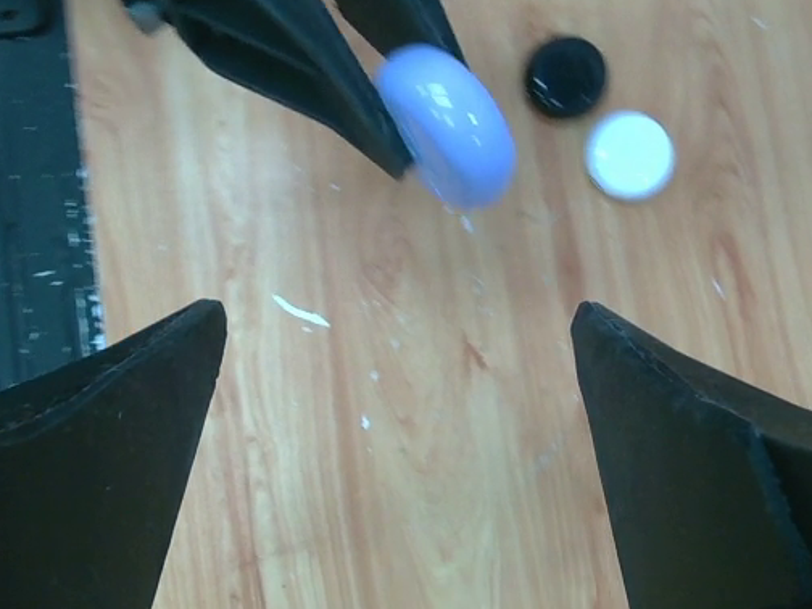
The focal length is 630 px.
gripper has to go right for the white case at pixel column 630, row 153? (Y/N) Y
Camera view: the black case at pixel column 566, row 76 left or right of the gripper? right
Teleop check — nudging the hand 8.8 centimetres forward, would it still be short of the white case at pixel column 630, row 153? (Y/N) Y
